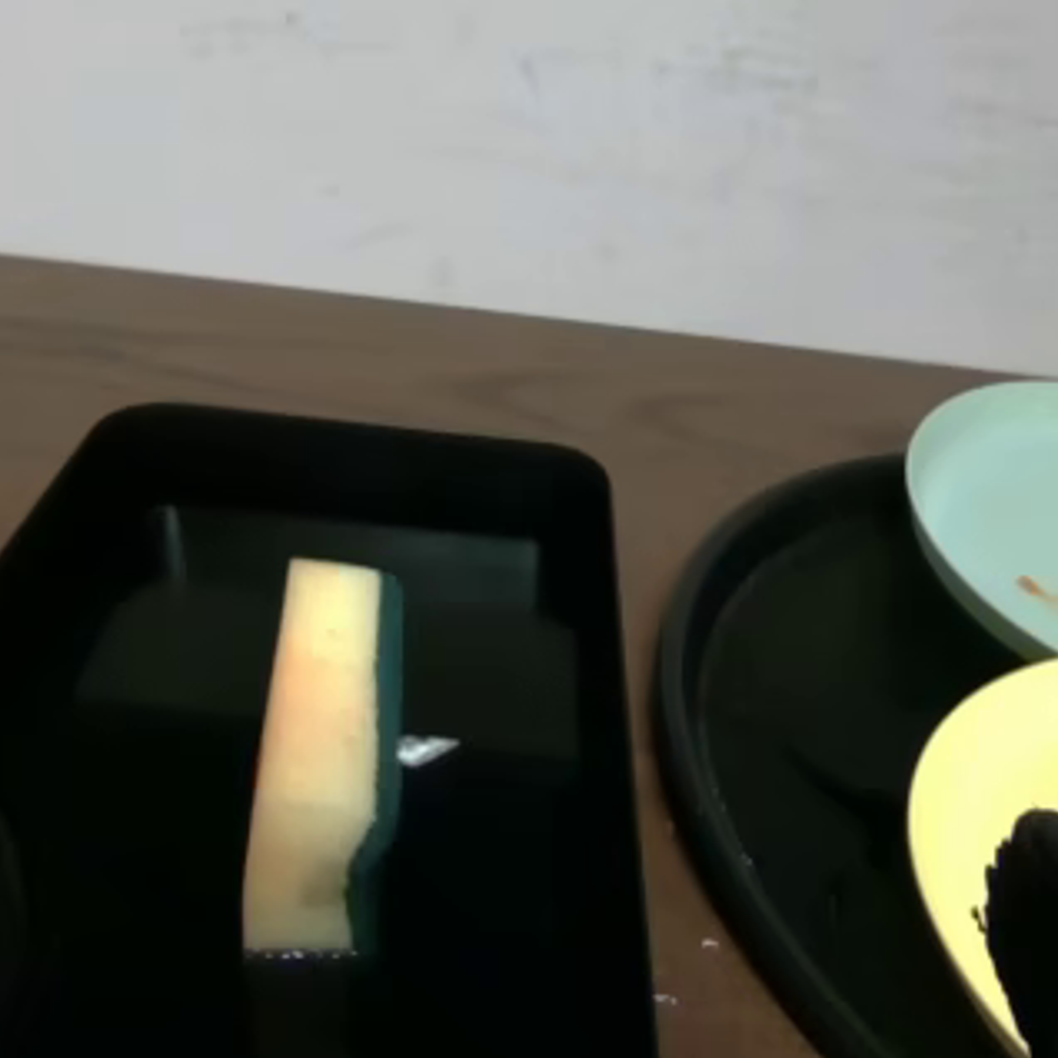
Query: What's the actual width across the sponge? Use a full sentence.
Result: The real-world width of the sponge is close to 0.032 m.
Query: In terms of depth, which comes first from the camera: the sponge or the tray seen at 820,653? Use a full sentence.
Result: Between the sponge and the tray seen at 820,653, the one closer to the camera is the sponge.
Query: Determine the distance from the tray seen at 820,653 to the sponge seen at 334,716. Use a full sentence.
Result: The tray seen at 820,653 and the sponge seen at 334,716 sit about 0.195 m from each other.
Query: Next: overall length of the sponge. Use a full sentence.
Result: The object referred to as the sponge is roughly 0.099 m long.
